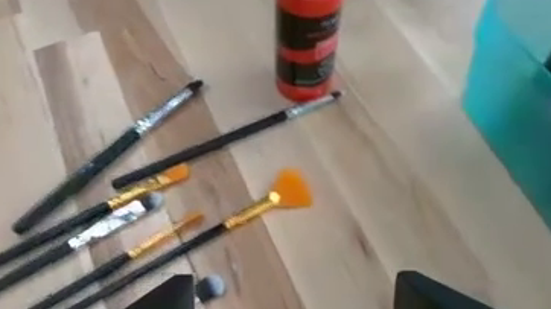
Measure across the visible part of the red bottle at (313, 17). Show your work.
Actual size: about 3.2 cm
Endpoints: (274, 17), (340, 17)
Apparent size = 340 - 274 = 66 px
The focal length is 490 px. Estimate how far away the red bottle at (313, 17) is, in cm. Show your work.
Distance = focal length * actual size / apparent size = 490 * 3.2 / 66 = 23.8 cm
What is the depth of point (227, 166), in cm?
27.1
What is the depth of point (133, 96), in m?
0.297
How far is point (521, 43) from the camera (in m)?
0.219
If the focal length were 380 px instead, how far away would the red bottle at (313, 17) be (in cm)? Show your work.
Distance = focal length * actual size / apparent size = 380 * 3.2 / 66 = 18.4 cm
